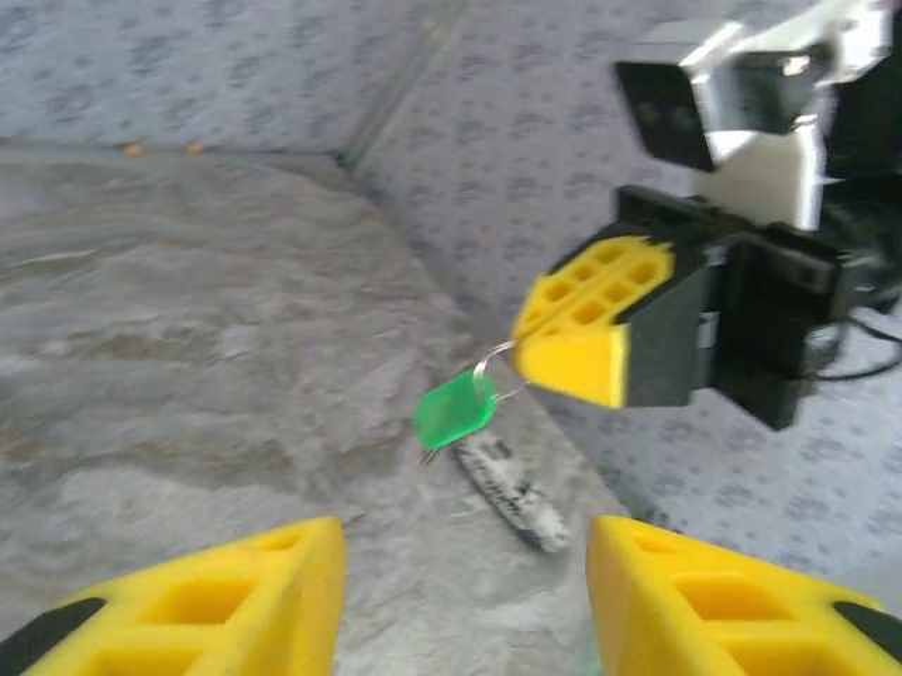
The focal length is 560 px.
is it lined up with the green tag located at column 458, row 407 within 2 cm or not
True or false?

False.

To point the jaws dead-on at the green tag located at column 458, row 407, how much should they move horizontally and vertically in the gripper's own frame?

0.2 cm left and 3.5 cm down.

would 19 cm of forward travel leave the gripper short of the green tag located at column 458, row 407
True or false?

False.

